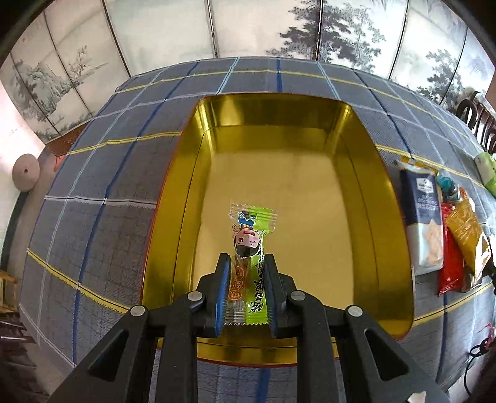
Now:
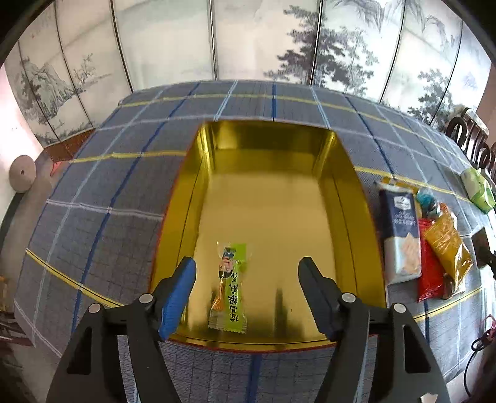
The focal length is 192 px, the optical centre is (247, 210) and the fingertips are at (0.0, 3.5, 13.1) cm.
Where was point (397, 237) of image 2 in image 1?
[421, 223]
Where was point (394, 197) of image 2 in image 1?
[416, 179]
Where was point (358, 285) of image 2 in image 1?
[380, 276]
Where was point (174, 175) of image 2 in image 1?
[170, 157]
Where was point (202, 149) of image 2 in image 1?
[202, 127]
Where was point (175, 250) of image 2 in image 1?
[174, 240]
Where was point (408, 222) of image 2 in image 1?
[431, 207]
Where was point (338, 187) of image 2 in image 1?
[355, 165]
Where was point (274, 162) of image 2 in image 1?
[282, 139]
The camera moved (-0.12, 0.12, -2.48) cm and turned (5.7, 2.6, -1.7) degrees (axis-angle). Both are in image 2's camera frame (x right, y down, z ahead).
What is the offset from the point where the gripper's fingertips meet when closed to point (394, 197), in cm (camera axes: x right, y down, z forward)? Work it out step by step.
Same point in image 1: (416, 179)
Lens distortion: too large to triangulate
Depth ≈ 17.2 cm
Right of the camera ≈ 16.9 cm
Down from the camera ≈ -1.5 cm
Offset = (right, down, depth) - fingertips = (16.9, -1.5, 17.2) - (0.0, 3.5, 13.1) = (16.9, -5.0, 4.1) cm
Would closing now pinch that exact spot? no
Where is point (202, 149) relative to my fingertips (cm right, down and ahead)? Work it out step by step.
Same point in image 1: (202, 127)
Lens distortion: small
Corrected for the turn = (202, 127) rotated by (-5.7, -2.6, 1.7) degrees = (197, 147)
Disparity in x = 197 - 202 = -5 px, too small to triangulate
Depth ≈ 22.9 cm
Right of the camera ≈ -5.7 cm
Down from the camera ≈ -7.8 cm
Offset = (right, down, depth) - fingertips = (-5.7, -7.8, 22.9) - (0.0, 3.5, 13.1) = (-5.7, -11.3, 9.8) cm
Would closing now pinch that exact spot? no
